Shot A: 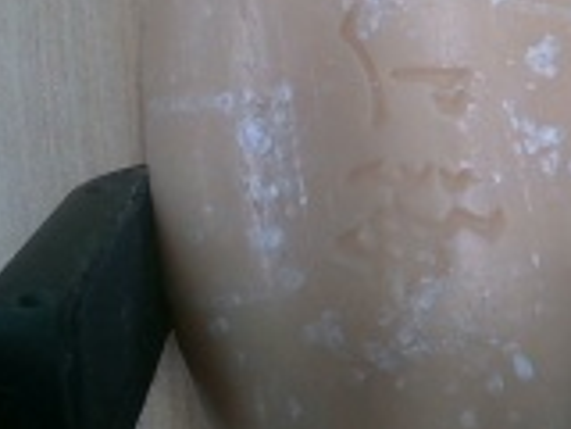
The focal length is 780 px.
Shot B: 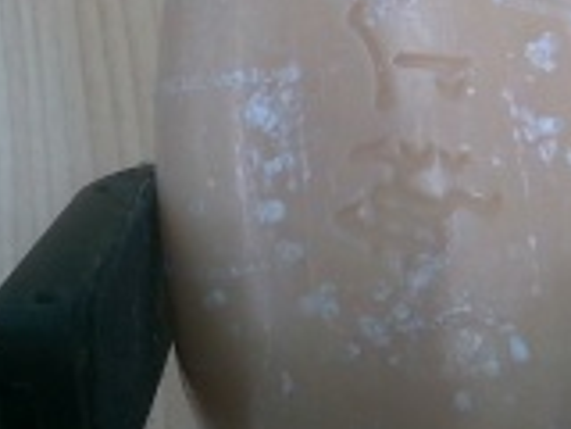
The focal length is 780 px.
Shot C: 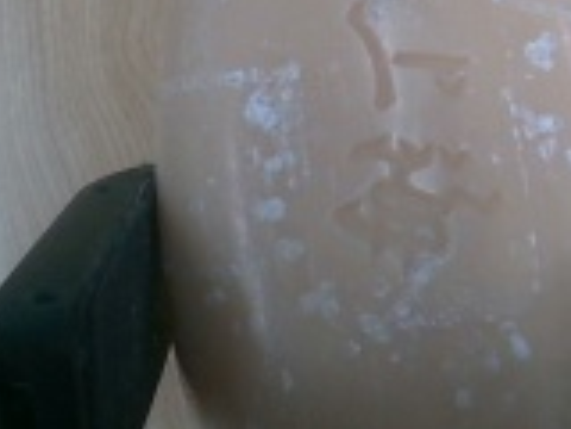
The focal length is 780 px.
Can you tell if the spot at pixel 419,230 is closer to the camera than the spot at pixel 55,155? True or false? true
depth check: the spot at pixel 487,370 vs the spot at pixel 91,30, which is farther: the spot at pixel 91,30
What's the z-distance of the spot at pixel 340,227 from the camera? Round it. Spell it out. seven centimetres
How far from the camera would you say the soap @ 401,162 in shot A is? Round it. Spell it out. seven centimetres
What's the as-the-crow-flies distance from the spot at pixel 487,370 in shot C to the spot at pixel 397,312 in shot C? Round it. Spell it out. one centimetre
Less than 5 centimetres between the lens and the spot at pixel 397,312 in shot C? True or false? false
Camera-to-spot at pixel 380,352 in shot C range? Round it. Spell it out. seven centimetres
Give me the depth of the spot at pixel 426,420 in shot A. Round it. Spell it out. seven centimetres
